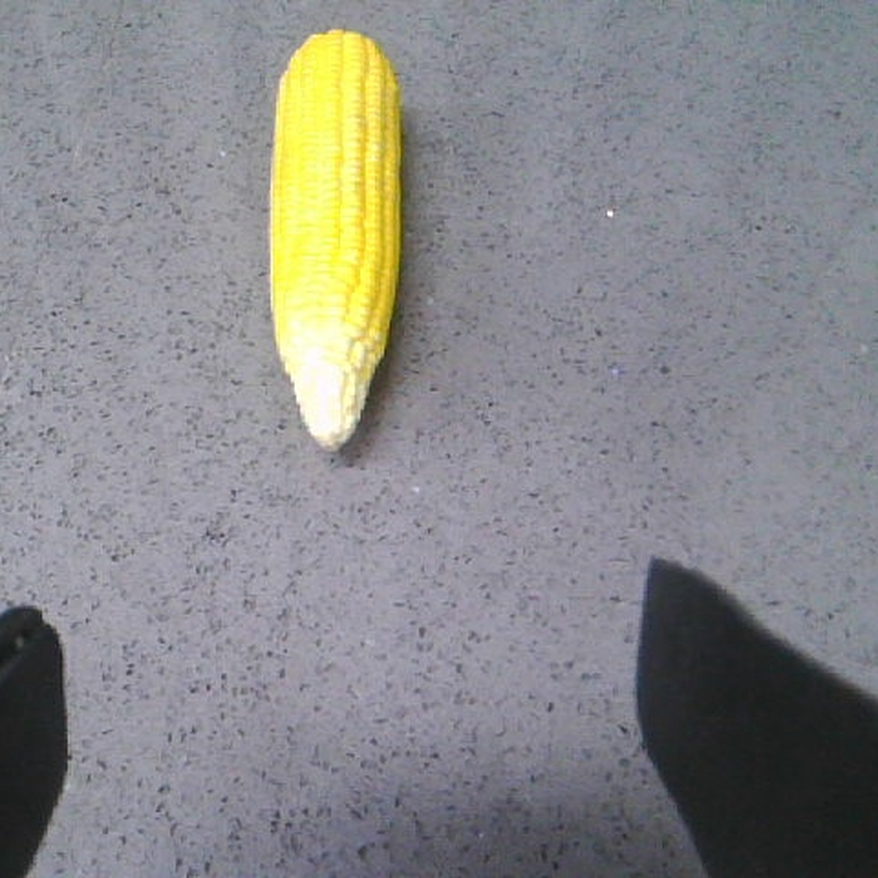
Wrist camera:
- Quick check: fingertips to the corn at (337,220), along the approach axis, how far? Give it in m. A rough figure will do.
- 0.21 meters
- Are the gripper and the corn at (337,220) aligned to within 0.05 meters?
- yes
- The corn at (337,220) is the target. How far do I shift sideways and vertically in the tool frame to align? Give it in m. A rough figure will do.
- left 0.01 meters, up 0.03 meters
